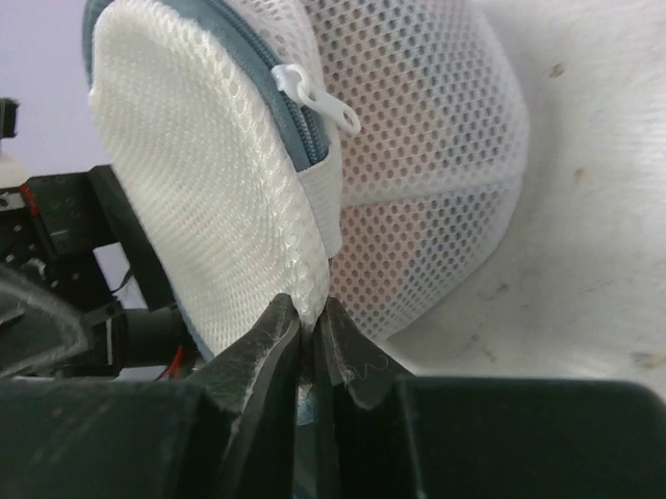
Quick one: depth of pixel column 292, row 109?

4.3 in

distance from camera to the bra located at column 388, row 250?

6.0 in

is pixel column 240, row 306 nearer to camera compared to pixel column 245, row 74
Yes or no?

No

Find the depth of pixel column 286, row 44.

4.4 in

Which one is closer up, pixel column 274, row 169 or pixel column 102, row 182?

Pixel column 274, row 169

I'd like the distance from the camera to pixel column 176, row 87.

5.3 in

Determine the distance from the bra located at column 388, row 250 to pixel column 274, row 169.

2.3 in

